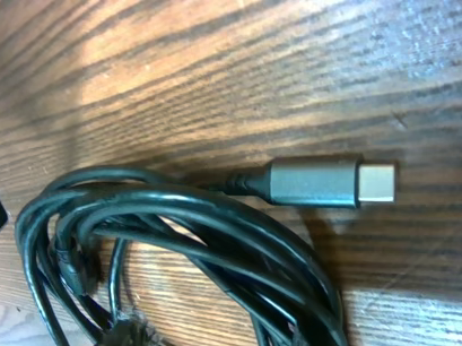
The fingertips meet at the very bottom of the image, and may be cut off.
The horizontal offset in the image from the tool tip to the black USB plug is 25 mm to the right.
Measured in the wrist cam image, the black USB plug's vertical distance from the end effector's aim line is 41 mm up.
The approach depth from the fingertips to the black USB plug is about 5 mm.
